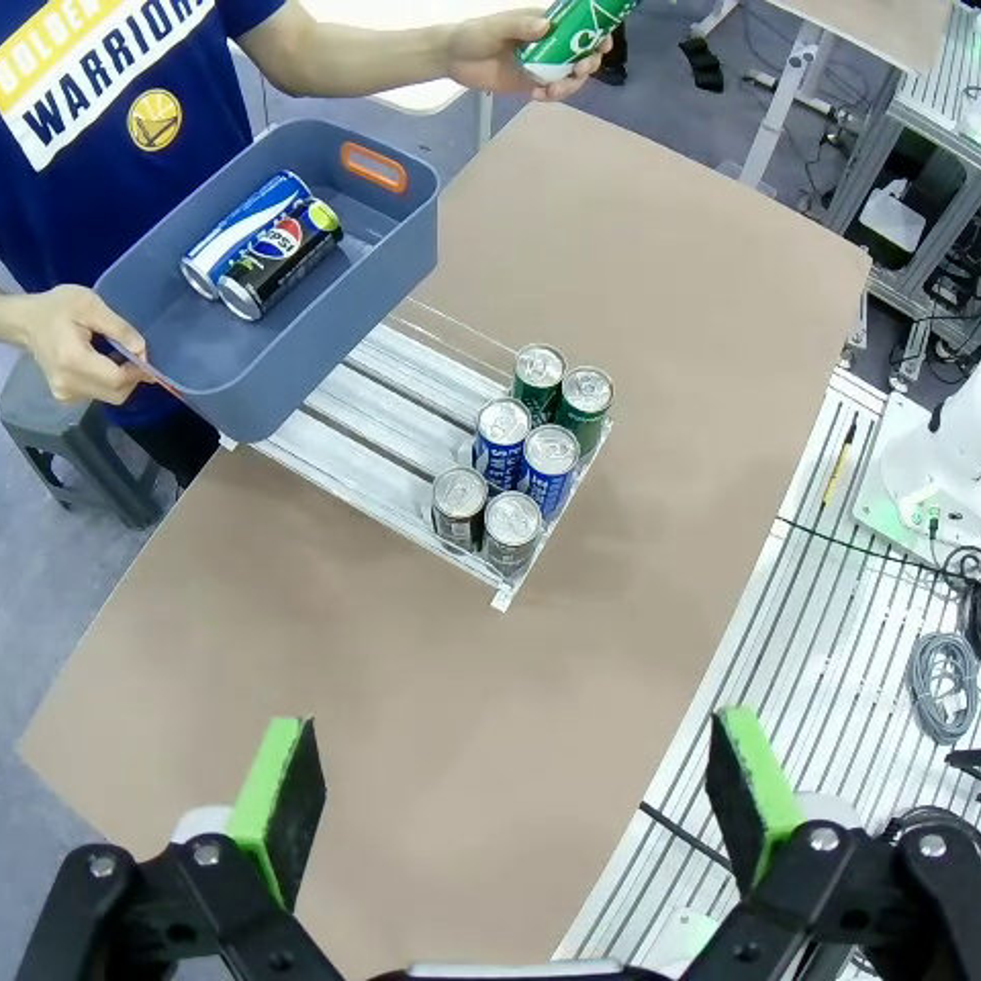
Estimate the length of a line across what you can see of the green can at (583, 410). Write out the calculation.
Physical size: about 4.7 cm
Edge pixels: (559, 404), (606, 416)
Apparent size = sqrt((606 - 559)^2 + (416 - 404)^2) = 49 px
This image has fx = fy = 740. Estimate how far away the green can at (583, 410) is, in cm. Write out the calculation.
Depth = focal length * physical size / apparent size = 740 * 4.7 / 49 = 71.0 cm
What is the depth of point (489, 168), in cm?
99.9
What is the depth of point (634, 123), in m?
2.325
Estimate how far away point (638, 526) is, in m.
0.805
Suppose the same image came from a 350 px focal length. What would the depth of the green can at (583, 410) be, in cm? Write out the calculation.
Depth = focal length * physical size / apparent size = 350 * 4.7 / 49 = 33.6 cm
